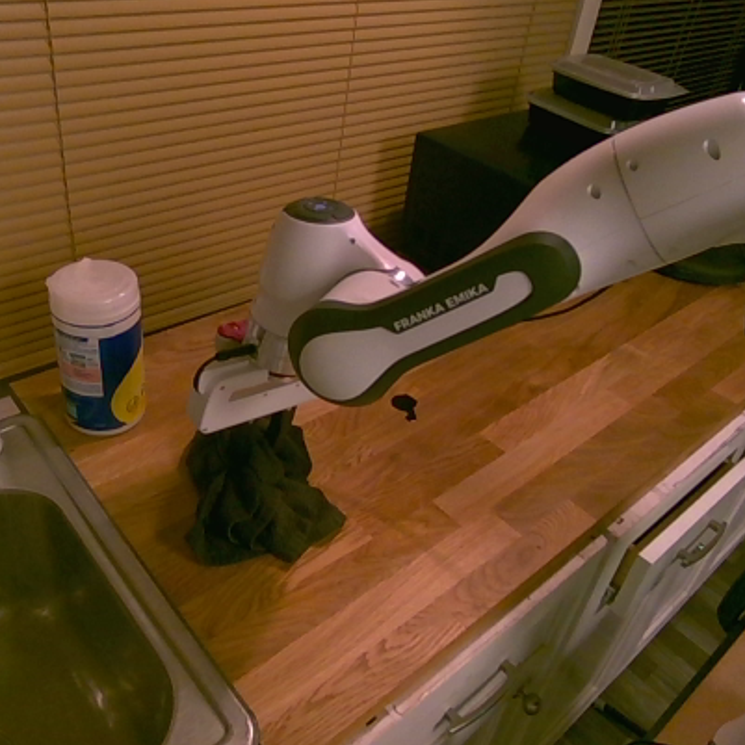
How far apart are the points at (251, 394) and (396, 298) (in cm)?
24.9
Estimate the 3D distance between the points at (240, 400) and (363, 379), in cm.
20.1
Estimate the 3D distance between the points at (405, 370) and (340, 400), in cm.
6.5
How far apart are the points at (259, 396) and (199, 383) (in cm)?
7.5
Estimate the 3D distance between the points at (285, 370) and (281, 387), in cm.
5.1
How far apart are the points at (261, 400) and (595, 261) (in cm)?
38.8
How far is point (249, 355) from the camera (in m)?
0.776
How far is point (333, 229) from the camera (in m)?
0.690
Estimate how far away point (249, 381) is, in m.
0.779
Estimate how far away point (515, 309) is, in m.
0.572
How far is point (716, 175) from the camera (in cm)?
51.5
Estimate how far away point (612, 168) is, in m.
0.554
